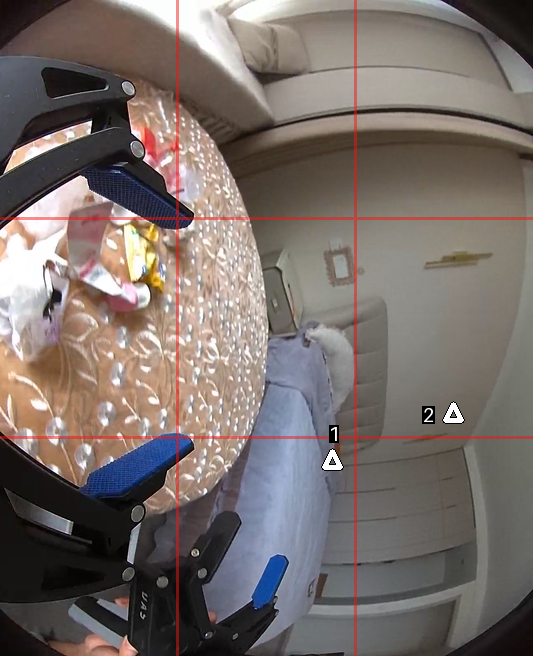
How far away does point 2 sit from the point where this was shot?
2155 millimeters
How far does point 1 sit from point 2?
1638 millimeters
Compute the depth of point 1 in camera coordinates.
1916 millimeters
